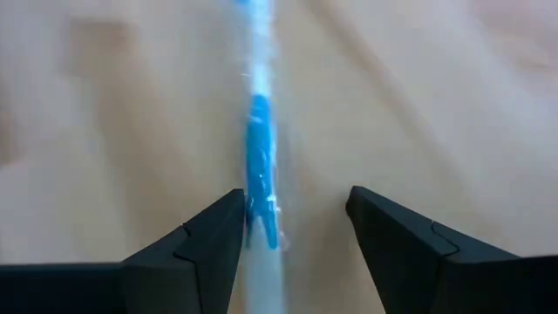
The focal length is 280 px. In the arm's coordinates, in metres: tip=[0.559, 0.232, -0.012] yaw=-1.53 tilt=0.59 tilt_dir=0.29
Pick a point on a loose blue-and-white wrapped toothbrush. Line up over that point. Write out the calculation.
Loose blue-and-white wrapped toothbrush: at (260, 148)
Spot straight below the gripper: (304, 202)
Offset right in the image ≈ -0.014 m
Offset up in the image ≈ 0.018 m
Image right, in the arm's axes = (cos(yaw), sin(yaw)) = (cos(-1.53), sin(-1.53)) = (0.041, -0.999)
Image up, in the arm's axes = (-sin(yaw), cos(yaw)) = (0.999, 0.041)
Move = offset right × image right + offset up × image up = -0.014 × (0.041, -0.999) + 0.018 × (0.999, 0.041) = (0.017, 0.015) m
New position = tip + move = (0.559, 0.232) + (0.017, 0.015) = (0.576, 0.247) m
Length of the move = √(0.017² + 0.015²) = 0.023 m
Already lined up (within 0.02 m)? 0.023 ≥ 0.02, so no
